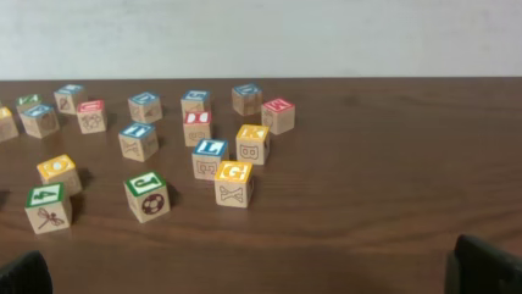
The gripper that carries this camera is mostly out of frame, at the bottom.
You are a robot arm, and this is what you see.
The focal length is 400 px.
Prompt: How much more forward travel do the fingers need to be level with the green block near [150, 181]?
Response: 23.2 cm

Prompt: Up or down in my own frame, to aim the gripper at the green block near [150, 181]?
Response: down

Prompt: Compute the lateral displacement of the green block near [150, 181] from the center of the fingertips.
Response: 8.1 cm left

